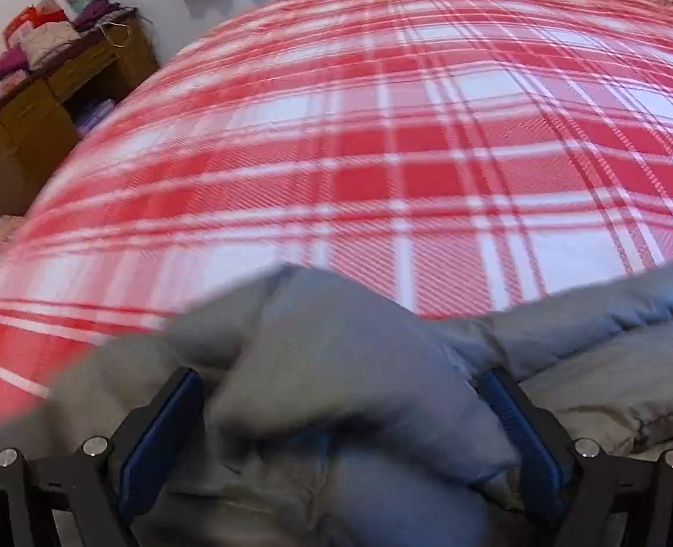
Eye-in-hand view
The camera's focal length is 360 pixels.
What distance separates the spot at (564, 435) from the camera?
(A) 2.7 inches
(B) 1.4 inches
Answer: A
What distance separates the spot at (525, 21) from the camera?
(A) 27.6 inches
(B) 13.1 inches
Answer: B
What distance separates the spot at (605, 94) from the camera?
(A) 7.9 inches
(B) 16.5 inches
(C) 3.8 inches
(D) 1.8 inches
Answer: A
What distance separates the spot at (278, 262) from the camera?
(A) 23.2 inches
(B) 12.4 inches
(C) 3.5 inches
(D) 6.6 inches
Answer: D
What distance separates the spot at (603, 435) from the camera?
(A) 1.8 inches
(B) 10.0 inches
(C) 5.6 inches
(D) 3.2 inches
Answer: D
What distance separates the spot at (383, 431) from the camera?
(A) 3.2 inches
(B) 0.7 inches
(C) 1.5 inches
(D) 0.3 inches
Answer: A
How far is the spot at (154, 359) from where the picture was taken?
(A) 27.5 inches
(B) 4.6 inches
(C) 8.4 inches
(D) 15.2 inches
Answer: B
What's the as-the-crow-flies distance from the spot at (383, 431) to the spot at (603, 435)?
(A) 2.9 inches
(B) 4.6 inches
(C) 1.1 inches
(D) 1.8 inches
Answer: A
